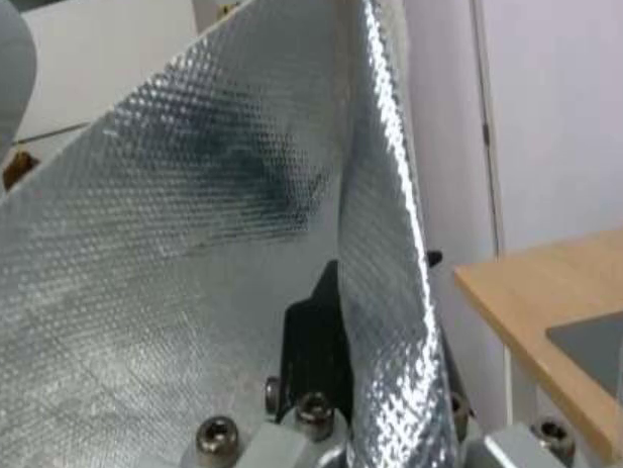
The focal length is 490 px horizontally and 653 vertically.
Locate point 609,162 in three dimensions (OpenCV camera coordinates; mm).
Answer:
(778, -139, 1289)

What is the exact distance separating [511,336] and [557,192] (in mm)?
798

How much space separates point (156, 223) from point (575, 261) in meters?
0.829

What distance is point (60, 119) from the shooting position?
2.948 metres

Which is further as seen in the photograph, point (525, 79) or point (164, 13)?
point (164, 13)

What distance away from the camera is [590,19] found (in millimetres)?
1245

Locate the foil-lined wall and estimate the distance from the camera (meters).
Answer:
(158, 312), 0.161 meters

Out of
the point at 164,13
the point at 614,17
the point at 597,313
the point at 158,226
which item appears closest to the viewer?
the point at 158,226

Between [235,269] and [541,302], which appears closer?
[235,269]

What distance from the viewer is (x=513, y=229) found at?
1.300 meters

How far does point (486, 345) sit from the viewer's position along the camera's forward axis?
1.378 meters

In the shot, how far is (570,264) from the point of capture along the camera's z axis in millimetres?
817

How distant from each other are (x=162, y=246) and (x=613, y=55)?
1.409 metres

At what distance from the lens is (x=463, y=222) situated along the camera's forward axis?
147.0 centimetres

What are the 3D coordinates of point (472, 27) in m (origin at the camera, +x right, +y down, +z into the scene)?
(0.409, -0.391, 1.275)

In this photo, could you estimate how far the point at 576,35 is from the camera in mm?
1248

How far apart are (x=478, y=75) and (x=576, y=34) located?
0.246 metres

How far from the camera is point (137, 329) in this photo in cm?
15.8
